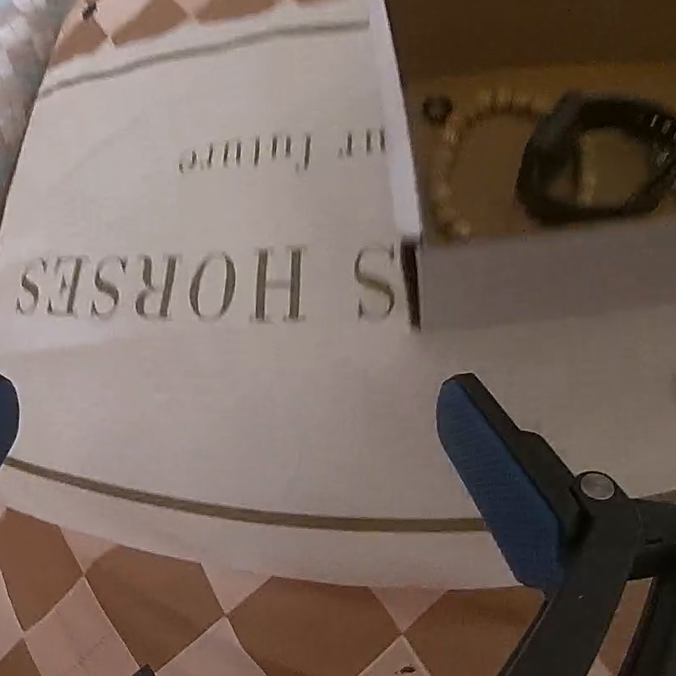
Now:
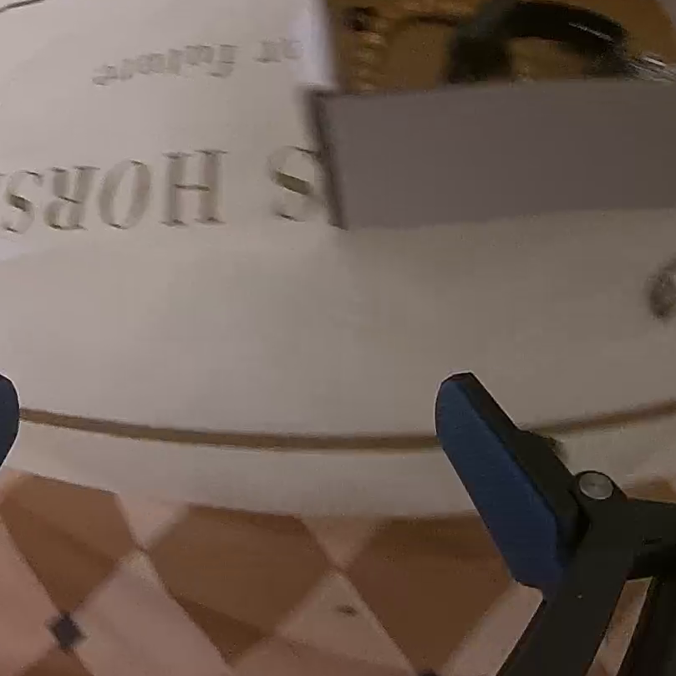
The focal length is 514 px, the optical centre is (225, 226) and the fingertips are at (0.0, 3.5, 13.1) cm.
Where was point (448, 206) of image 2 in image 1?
[516, 311]
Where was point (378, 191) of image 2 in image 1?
[454, 307]
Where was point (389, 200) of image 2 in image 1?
[464, 310]
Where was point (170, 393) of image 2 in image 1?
[253, 477]
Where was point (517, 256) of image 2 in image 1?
[574, 351]
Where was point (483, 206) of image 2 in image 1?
[547, 309]
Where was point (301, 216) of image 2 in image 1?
[380, 315]
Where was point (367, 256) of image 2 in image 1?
[439, 354]
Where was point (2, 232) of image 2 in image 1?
[89, 316]
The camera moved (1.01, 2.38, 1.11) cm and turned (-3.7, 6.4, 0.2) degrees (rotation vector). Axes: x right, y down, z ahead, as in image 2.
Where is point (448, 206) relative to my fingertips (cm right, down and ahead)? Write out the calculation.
In image 1: (516, 311)
Lens distortion: too large to triangulate
Depth ≈ 14.7 cm
Right of the camera ≈ 6.8 cm
Down from the camera ≈ -0.6 cm
From the fingertips = (right, down, depth) - fingertips = (6.8, -0.6, 14.7) - (0.0, 3.5, 13.1) = (6.8, -4.1, 1.6) cm
Between the fingers? no
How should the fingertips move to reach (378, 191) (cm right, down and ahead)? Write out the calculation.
In image 1: (454, 307)
Lens distortion: too large to triangulate
Depth ≈ 14.1 cm
Right of the camera = (x - centre x) * depth / focal length = (378 - 225) * 14.1 / 514 = 4.2 cm
Down from the camera = (y - centre y) * depth / focal length = (191 - 226) * 14.1 / 514 = -1.0 cm
From the fingertips = (right, down, depth) - fingertips = (4.2, -1.0, 14.1) - (0.0, 3.5, 13.1) = (4.2, -4.5, 1.0) cm
Between the fingers? no
